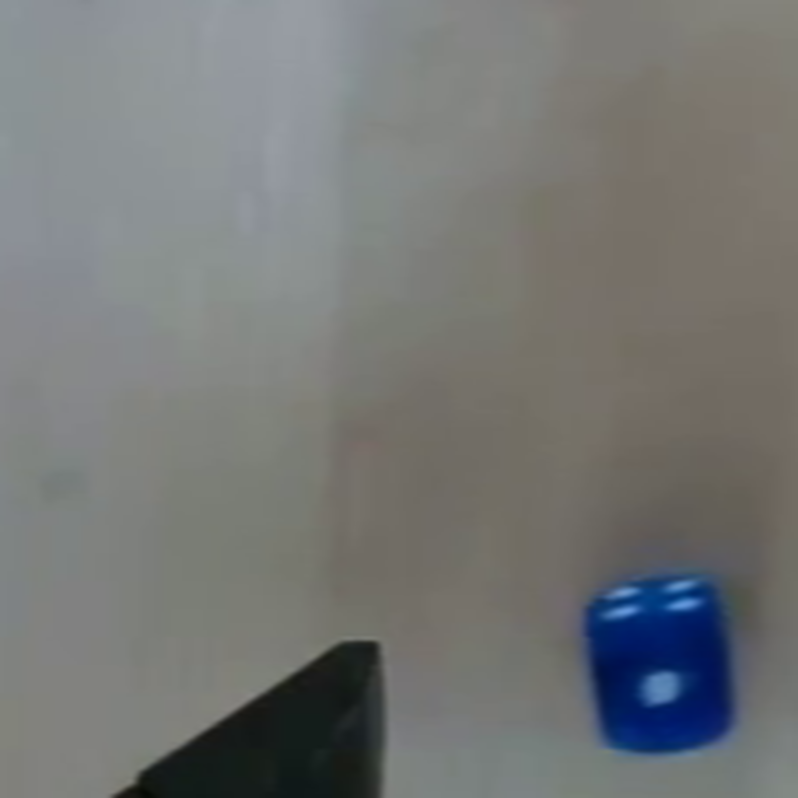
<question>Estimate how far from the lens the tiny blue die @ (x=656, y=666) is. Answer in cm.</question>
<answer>11.9 cm.</answer>
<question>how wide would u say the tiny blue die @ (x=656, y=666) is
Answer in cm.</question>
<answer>1.4 cm.</answer>
